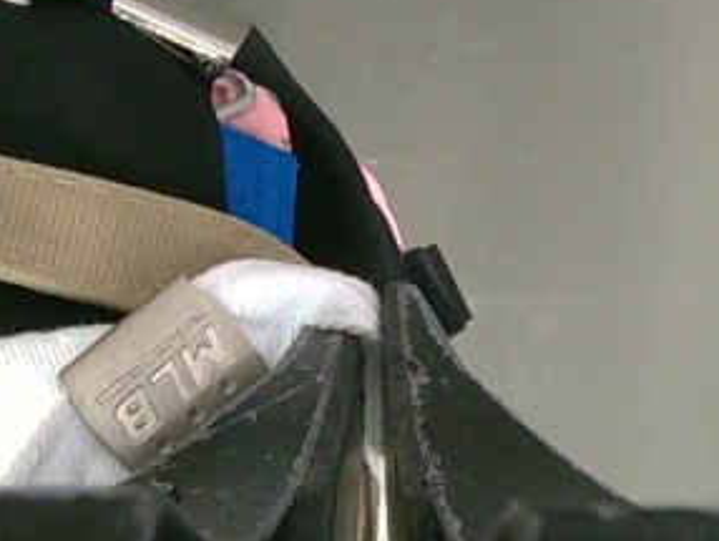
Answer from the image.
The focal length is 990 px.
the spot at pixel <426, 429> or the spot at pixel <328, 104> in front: The spot at pixel <426, 429>
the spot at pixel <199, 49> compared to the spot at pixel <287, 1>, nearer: The spot at pixel <199, 49>
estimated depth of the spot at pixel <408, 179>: 369 millimetres
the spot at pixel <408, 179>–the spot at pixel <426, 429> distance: 281 millimetres
